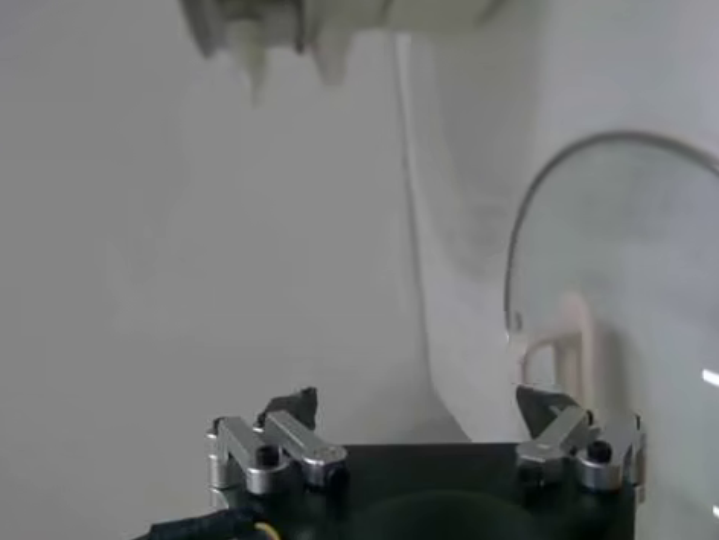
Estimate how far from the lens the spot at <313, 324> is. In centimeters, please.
71.0cm
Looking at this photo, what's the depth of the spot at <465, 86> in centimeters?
45.3cm
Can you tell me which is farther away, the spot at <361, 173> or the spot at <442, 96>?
The spot at <361, 173>
